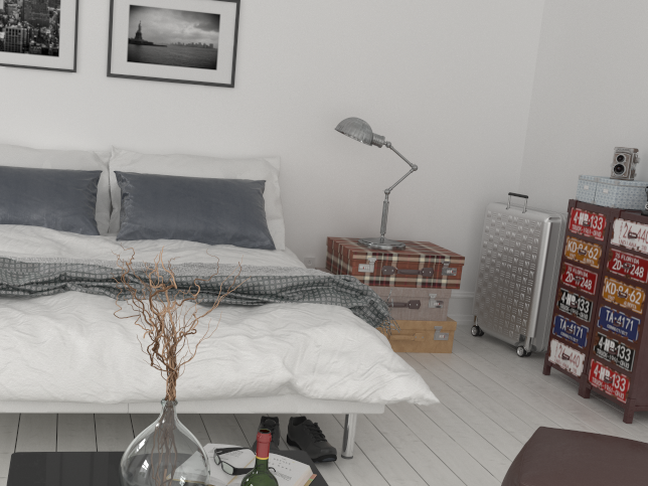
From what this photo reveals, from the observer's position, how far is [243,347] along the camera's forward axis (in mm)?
3032

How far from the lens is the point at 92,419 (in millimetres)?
3466

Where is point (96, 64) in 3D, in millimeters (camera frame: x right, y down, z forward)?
(-1264, -986, 4950)

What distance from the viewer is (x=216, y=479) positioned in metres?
2.19

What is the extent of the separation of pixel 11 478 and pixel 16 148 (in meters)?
2.89

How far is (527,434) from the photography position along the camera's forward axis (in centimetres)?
382

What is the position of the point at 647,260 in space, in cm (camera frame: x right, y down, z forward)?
(143, 8, 404)

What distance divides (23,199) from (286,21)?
1854 millimetres

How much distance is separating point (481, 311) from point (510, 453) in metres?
1.94

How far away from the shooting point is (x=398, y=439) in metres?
3.60

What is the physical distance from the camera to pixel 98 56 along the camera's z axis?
4.94 m

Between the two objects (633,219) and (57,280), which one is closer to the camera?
(57,280)

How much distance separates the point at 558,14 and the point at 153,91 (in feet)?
7.95

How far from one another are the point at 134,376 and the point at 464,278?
10.7 feet

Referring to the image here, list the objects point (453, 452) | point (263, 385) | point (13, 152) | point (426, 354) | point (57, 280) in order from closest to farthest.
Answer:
1. point (263, 385)
2. point (57, 280)
3. point (453, 452)
4. point (13, 152)
5. point (426, 354)

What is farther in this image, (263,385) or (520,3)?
(520,3)

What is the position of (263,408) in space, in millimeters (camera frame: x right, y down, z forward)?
(-215, 583, 3117)

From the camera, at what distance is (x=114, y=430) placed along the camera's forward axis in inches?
133

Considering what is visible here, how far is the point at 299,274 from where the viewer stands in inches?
153

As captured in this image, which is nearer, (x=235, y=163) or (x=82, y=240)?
(x=82, y=240)

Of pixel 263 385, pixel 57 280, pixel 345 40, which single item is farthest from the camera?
pixel 345 40

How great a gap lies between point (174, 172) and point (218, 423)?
5.69 ft

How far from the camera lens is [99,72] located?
4.96 meters
